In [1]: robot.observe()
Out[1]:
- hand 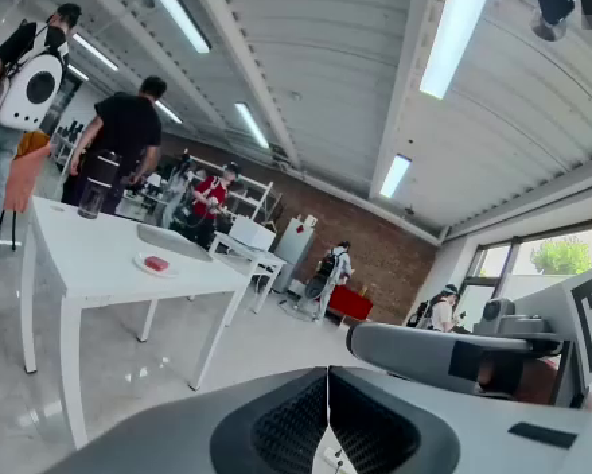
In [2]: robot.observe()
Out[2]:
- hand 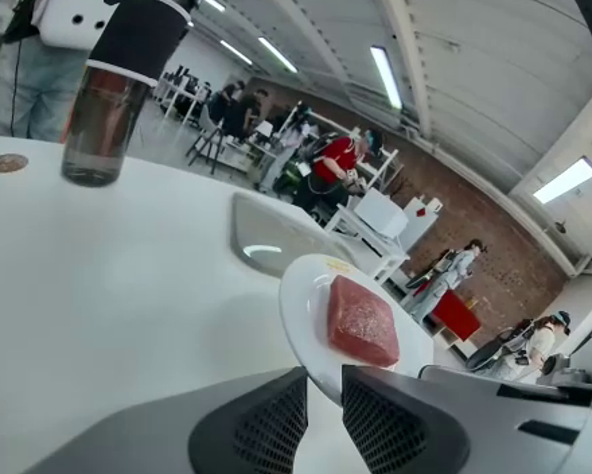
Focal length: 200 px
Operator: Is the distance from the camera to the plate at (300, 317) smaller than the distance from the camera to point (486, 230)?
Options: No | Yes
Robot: Yes
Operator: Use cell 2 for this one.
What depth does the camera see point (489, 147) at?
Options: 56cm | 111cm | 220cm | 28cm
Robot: 220cm
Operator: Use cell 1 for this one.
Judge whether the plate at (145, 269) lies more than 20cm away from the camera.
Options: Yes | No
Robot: Yes
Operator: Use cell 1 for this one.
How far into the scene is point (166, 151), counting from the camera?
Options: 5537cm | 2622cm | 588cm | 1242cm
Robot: 588cm
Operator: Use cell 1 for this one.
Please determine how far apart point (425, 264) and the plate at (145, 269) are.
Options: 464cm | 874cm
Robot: 464cm
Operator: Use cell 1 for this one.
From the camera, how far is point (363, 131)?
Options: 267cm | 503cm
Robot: 267cm
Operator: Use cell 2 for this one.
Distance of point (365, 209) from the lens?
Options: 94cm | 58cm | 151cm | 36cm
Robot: 151cm
